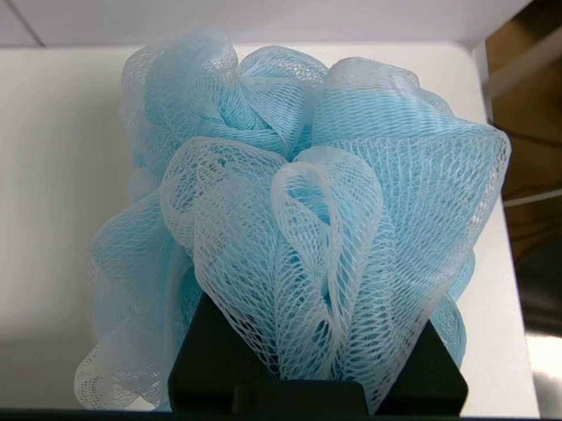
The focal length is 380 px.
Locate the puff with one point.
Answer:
[294, 205]

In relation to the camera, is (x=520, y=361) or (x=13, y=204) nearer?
(x=13, y=204)

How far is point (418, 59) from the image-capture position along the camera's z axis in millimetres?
404

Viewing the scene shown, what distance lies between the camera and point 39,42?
12.43 inches

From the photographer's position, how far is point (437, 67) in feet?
1.344

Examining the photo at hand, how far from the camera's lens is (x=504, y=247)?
384mm

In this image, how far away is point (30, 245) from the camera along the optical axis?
11.61 inches

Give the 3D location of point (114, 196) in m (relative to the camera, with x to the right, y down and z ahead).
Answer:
(-0.141, -0.012, 0.316)

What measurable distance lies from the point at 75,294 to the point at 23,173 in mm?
110

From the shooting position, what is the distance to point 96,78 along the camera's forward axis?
0.333 meters

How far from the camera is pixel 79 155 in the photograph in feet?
1.042

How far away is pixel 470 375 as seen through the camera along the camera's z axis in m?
0.349

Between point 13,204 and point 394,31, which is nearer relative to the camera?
point 13,204

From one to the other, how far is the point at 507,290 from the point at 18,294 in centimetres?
43.2

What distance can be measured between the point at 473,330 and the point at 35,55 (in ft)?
1.533

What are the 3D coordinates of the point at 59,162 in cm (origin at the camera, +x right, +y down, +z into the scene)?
(-18.8, -4.1, 31.3)

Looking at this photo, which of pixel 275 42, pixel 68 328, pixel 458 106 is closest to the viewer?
pixel 68 328
